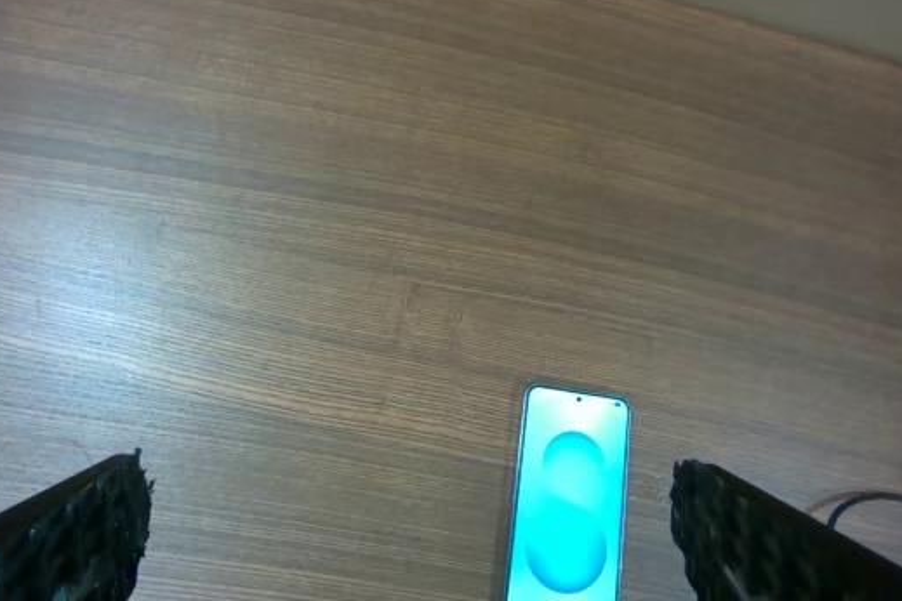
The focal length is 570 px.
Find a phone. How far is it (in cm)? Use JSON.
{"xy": [572, 455], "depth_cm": 35.4}
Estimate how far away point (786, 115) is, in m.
0.45
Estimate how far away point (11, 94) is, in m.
0.38
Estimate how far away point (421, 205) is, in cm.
39.2
